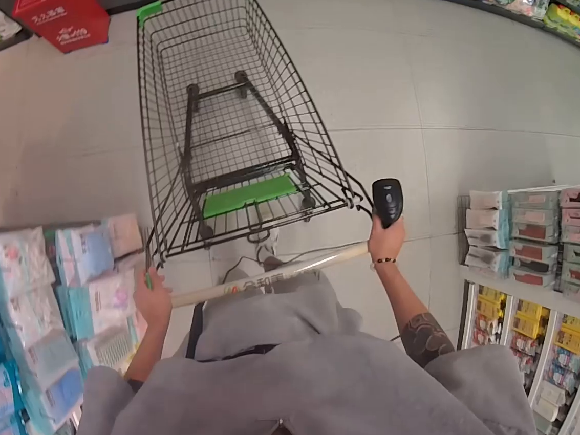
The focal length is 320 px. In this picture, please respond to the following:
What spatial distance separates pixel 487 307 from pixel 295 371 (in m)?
1.64

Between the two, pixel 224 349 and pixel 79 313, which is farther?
pixel 79 313

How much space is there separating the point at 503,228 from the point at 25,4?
2534mm

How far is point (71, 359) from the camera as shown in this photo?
1.949 ft

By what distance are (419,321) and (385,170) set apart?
4.589 feet

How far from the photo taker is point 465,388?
0.28 meters

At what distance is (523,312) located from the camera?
123.2 centimetres

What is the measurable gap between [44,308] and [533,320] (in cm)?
188.9

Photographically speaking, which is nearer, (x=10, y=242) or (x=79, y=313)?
(x=10, y=242)

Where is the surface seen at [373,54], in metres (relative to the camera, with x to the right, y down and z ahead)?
(0.550, -0.998, 1.745)

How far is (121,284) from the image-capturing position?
2.824 feet

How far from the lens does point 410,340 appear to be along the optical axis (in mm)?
480

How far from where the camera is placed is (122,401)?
29.2 centimetres

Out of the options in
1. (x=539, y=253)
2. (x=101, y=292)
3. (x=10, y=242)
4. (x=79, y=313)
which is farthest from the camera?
(x=539, y=253)

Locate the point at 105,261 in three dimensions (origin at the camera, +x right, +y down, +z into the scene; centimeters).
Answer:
(-54.1, 13.8, 82.0)

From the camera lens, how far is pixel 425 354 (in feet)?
1.44

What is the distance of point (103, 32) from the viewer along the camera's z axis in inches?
53.35

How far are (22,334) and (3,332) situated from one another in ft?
0.16

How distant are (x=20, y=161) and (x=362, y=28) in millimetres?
2357

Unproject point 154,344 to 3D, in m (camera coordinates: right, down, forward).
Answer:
(-0.246, 0.243, 0.524)

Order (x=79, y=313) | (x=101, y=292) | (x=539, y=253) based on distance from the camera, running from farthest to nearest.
(x=539, y=253) > (x=101, y=292) > (x=79, y=313)

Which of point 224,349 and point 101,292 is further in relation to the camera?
point 101,292

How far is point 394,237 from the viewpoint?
0.62 m
